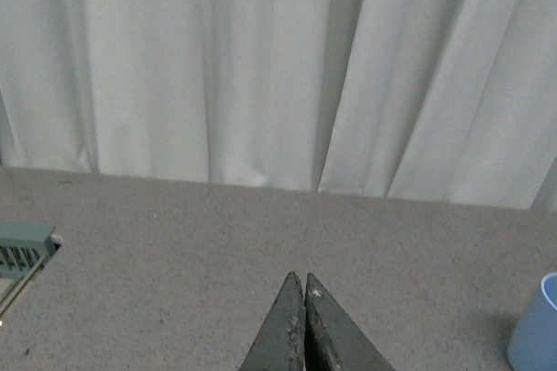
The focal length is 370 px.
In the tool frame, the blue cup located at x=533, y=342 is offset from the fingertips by twenty-six centimetres right, twenty-two centimetres down and seventeen centimetres forward.
